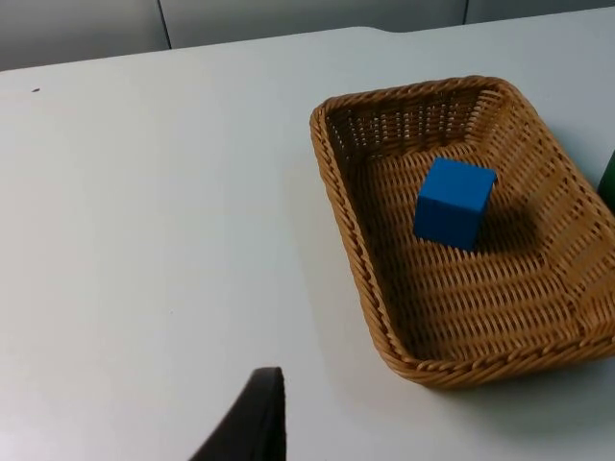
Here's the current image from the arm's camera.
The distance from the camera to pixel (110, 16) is 0.785 m.
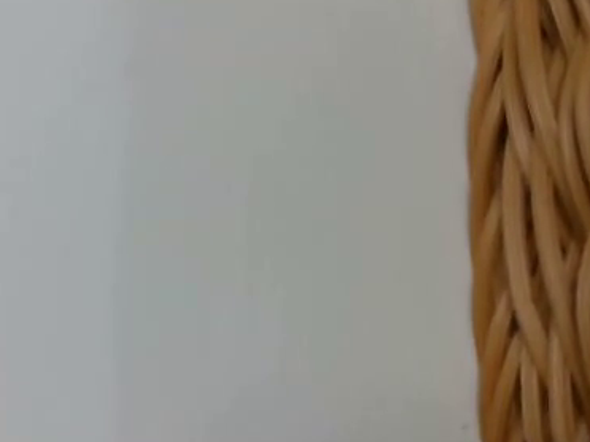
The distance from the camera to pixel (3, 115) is 0.119 m.
